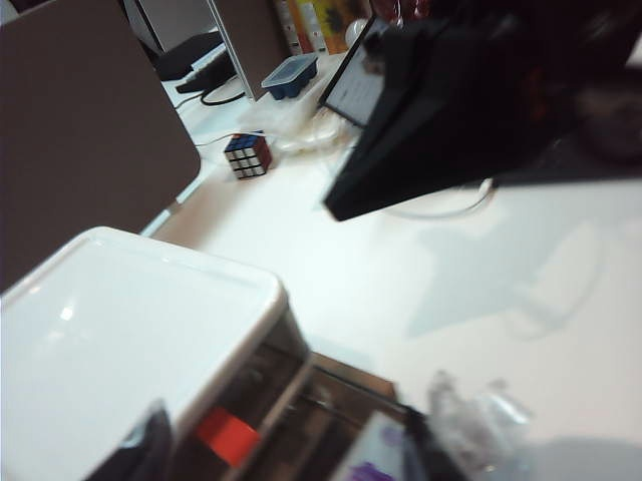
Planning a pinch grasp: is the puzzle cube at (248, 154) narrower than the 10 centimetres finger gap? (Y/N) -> Y
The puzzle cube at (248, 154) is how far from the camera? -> 75 centimetres
